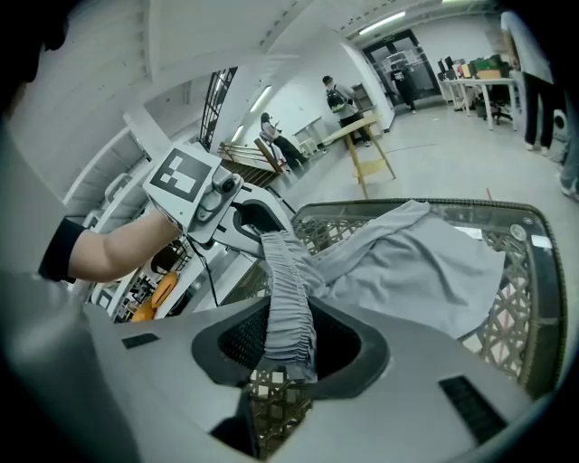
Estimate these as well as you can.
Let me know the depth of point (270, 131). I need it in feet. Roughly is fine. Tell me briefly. Depth: 9 ft.
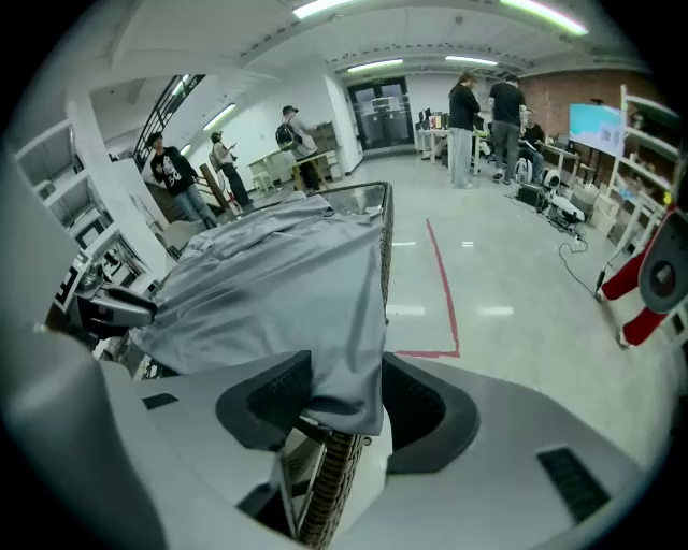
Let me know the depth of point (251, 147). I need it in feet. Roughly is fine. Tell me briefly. Depth: 10 ft.
